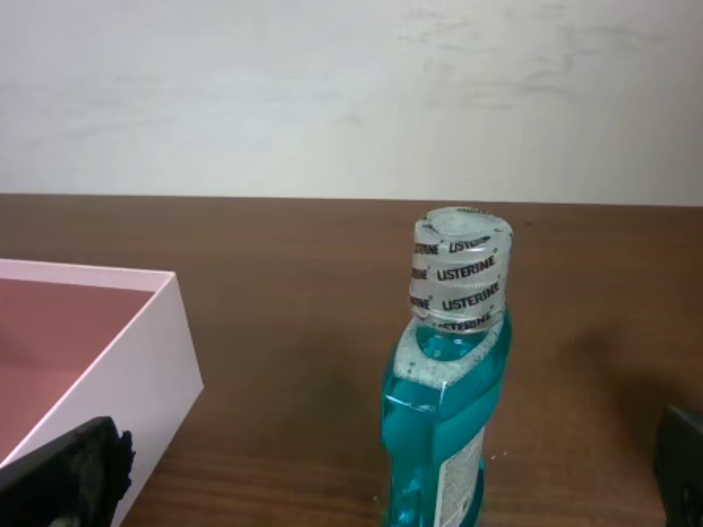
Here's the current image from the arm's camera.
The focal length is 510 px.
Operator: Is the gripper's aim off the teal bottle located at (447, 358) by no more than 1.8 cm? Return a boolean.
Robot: False
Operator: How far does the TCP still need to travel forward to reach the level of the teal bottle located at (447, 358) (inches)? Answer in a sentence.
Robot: Ignoring sideways offset, the teal bottle located at (447, 358) is ahead of the fingertips along the gripper's pointing direction by 3 in.
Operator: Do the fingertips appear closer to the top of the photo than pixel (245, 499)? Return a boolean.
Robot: True.
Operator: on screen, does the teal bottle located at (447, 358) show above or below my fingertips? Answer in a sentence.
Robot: In the image, the teal bottle located at (447, 358) is above the fingertips.
